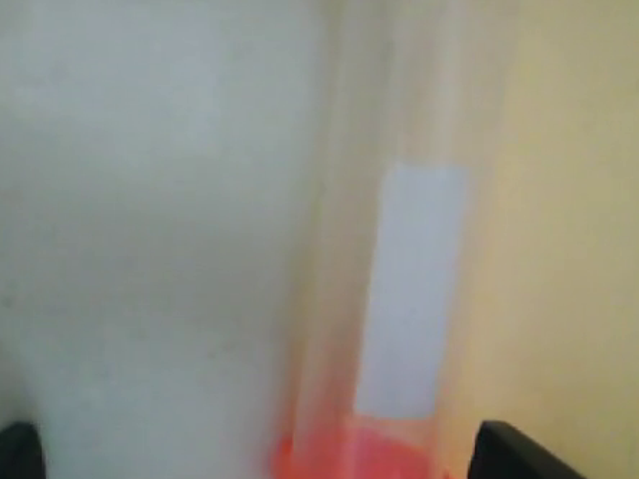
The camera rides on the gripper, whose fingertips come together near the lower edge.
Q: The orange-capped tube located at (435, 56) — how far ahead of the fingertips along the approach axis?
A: 25 millimetres forward.
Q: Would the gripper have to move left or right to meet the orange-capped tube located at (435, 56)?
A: That's right.
